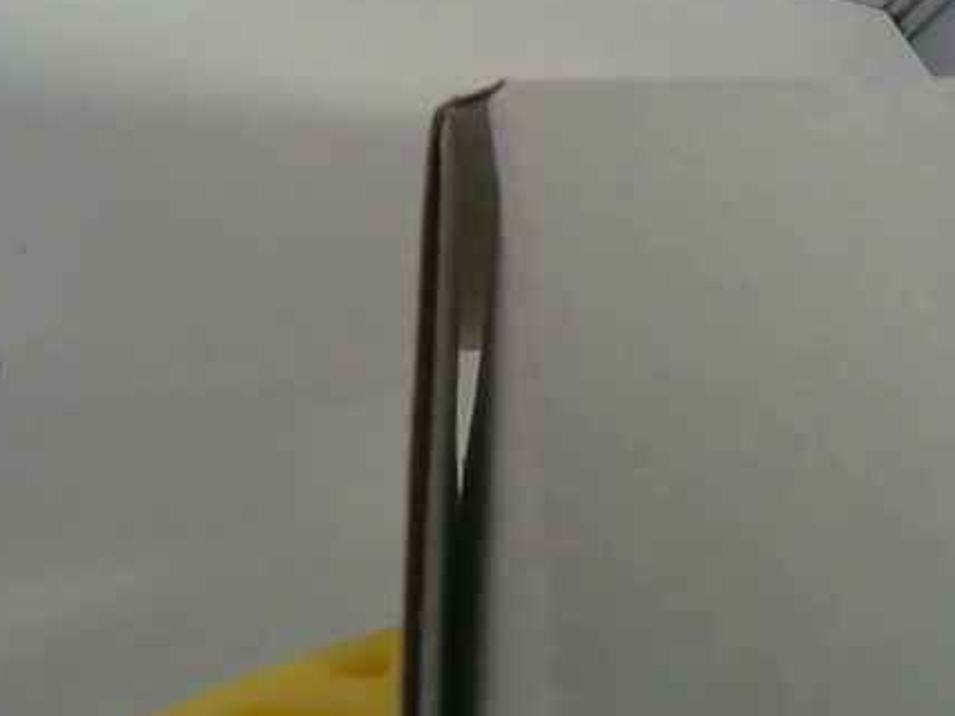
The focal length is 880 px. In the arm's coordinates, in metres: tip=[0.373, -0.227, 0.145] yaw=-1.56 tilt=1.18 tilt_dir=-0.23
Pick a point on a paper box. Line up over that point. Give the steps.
Paper box: at (831, 478)
Going straight down, the gripper lands at: (483, 667)
Gap right in the image ≈ -0.001 m
Gap up in the image ≈ -0.001 m
Image right, in the arm's axes = (cos(yaw), sin(yaw)) = (cos(-1.56), sin(-1.56)) = (0.011, -1.000)
Image up, in the arm's axes = (-sin(yaw), cos(yaw)) = (1.000, 0.011)
Move = gap right × image right + gap up × image up = -0.001 × (0.011, -1.000) + (-0.001) × (1.000, 0.011) = (-0.001, 0.001) m
Goal = tip + move = (0.373, -0.227) + (-0.001, 0.001) = (0.372, -0.226) m
Distance to move = √((-0.001)² + 0.001²) = 0.001 m
Lined up before moving (within 0.02 m)? 0.001 < 0.02, so yes
